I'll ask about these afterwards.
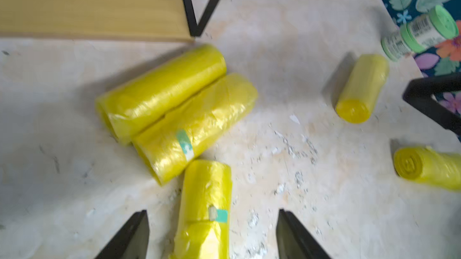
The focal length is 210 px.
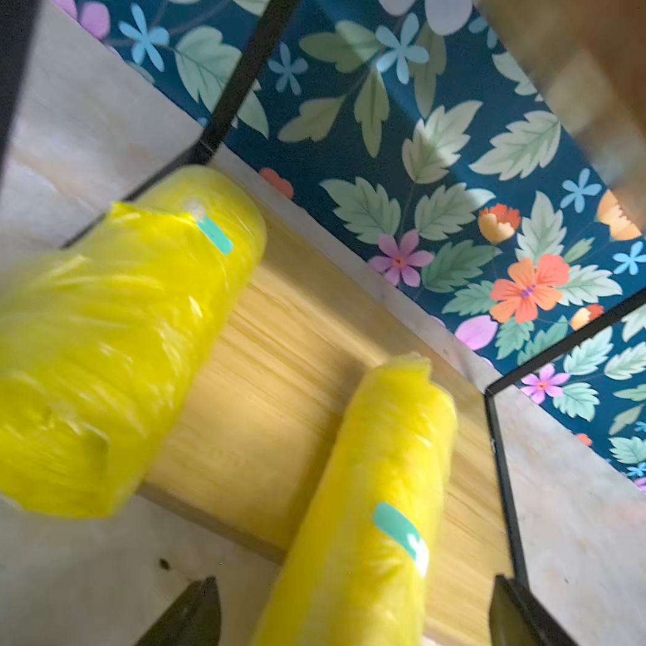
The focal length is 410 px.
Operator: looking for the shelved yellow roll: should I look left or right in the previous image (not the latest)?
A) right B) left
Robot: A
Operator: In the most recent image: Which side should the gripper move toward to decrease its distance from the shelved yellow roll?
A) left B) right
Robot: A
